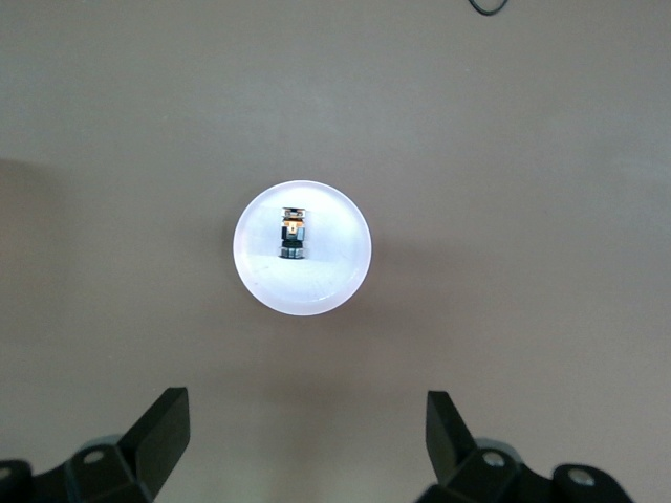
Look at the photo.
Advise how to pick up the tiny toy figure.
Pinch it gently by its sides.
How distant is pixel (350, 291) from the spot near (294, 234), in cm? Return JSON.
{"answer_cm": 11.6}
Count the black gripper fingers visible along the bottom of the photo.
Two
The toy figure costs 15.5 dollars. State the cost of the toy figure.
The toy figure costs 15.5 dollars.
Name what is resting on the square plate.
The plate is round; a small toy figure is on it.
